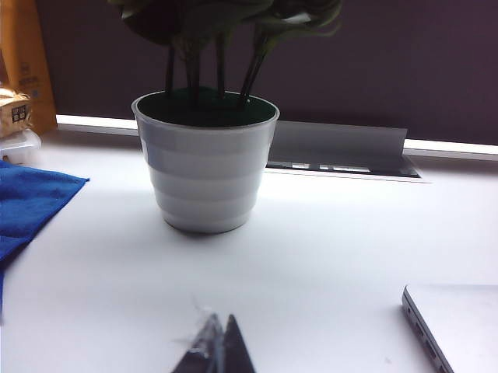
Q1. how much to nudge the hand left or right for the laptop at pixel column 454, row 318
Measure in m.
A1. 0.167 m right

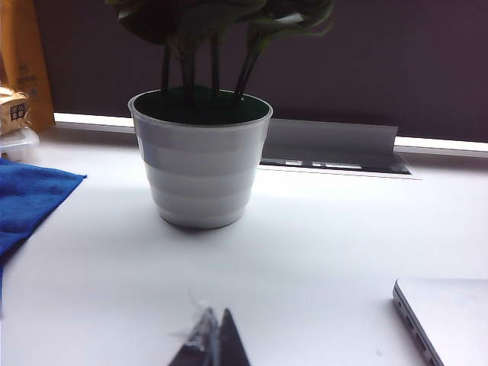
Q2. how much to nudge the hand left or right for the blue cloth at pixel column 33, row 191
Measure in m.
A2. 0.268 m left

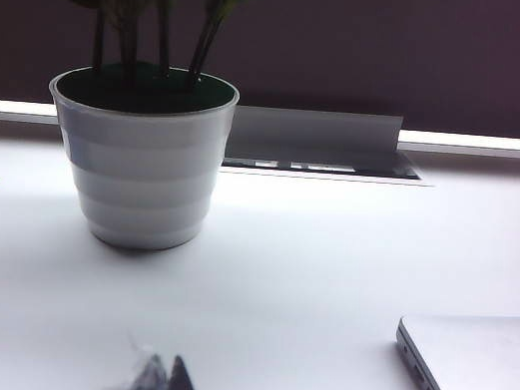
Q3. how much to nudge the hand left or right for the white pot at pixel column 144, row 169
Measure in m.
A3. 0.043 m left

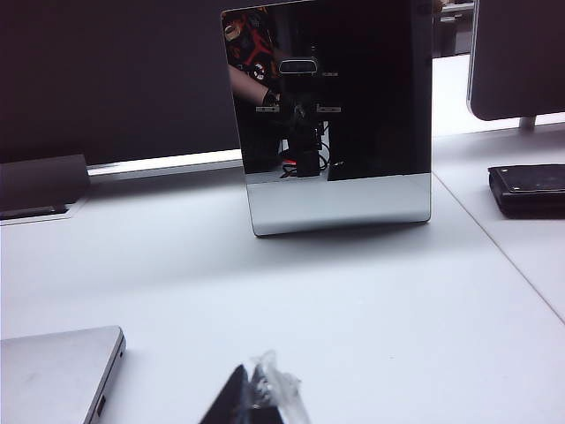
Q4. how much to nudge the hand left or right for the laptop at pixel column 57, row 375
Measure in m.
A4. 0.155 m left

